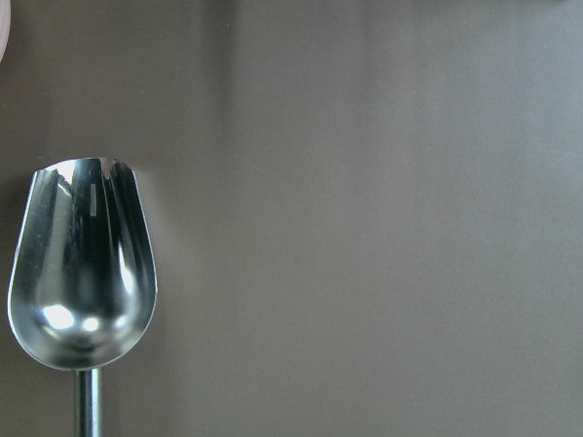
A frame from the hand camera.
Prompt: Can you tell how far pixel (571, 145) is from the camera? No need to be exact.
Response: The camera is 386 mm from pixel (571, 145).

Prompt: Is the camera more than 500 mm away from pixel (89, 303)? True or false?
Response: false

Prompt: how far away is pixel (410, 7) from the camera in this shot
No need to be exact.
Response: About 366 mm from the camera.

Prompt: Compute the depth of pixel (554, 273) in camera coordinates. No need to be exact.
Response: Roughly 390 mm from the viewpoint.

Prompt: Is the separation between pixel (352, 279) and the camera under 770 mm? True or false?
Response: true

